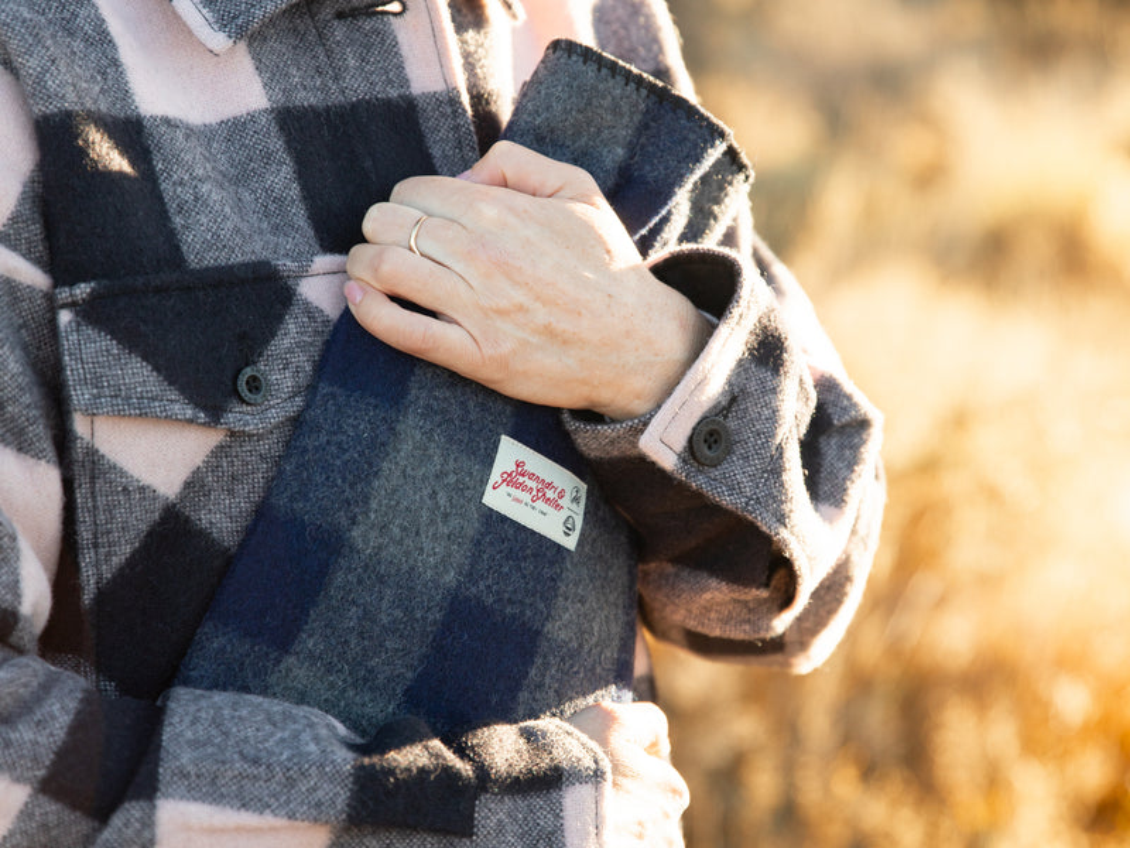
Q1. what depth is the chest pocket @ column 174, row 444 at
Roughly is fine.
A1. Roughly 700 millimetres from the viewpoint.

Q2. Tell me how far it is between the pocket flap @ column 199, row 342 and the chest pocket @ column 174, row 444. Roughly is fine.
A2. I get 50 millimetres.

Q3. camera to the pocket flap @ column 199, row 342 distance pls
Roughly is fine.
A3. Looks like 707 millimetres.

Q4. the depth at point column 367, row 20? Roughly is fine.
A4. Approximately 793 millimetres.

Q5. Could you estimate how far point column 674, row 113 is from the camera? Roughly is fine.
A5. I'd estimate 840 millimetres.

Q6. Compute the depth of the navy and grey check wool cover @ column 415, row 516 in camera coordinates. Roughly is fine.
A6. Roughly 739 millimetres.

